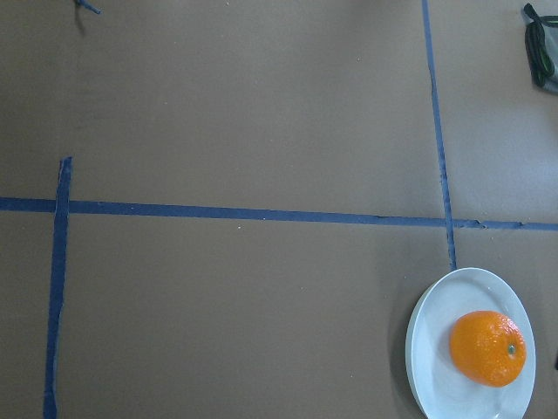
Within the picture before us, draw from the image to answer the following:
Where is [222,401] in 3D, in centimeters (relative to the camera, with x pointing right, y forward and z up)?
(-4.7, 33.8, -15.8)

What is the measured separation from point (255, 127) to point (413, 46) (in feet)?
0.822

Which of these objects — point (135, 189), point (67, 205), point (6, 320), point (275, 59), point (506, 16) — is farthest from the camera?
point (506, 16)

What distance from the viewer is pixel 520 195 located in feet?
1.770

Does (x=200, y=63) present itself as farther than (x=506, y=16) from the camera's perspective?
No

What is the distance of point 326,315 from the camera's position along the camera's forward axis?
39.2 cm

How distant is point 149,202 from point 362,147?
0.764 feet

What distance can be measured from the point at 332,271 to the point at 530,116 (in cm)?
40.2

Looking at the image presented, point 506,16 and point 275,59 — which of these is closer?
point 275,59

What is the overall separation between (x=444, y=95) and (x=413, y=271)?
229 mm

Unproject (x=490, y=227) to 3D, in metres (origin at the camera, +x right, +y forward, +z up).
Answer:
(0.263, 0.506, -0.019)

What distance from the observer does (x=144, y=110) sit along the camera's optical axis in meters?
0.351

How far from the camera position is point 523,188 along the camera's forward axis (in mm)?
544

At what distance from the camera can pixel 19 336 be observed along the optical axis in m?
0.288

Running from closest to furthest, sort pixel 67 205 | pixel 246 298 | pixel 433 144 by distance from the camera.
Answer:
pixel 67 205, pixel 246 298, pixel 433 144

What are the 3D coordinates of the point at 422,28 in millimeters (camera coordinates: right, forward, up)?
(182, 514, 233)

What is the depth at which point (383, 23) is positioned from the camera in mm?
487

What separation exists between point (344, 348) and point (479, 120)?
0.349 m

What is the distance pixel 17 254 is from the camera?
0.970 feet

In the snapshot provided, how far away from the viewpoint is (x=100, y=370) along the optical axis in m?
0.305

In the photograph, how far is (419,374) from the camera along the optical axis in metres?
0.418

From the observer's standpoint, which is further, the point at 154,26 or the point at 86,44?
the point at 154,26

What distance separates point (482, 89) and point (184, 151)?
41.6 cm
